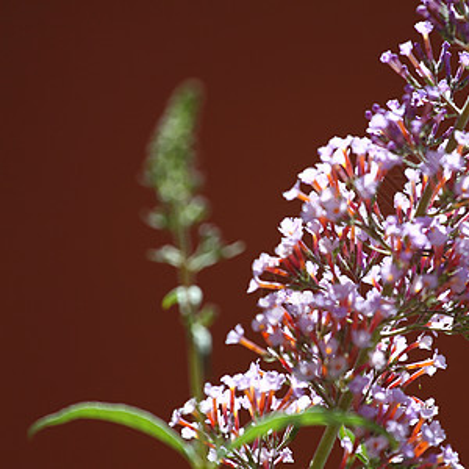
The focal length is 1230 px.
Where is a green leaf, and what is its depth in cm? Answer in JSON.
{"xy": [118, 418], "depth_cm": 32.9}
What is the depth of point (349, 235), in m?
0.395
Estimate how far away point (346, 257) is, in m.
0.392
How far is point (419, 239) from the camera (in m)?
0.357
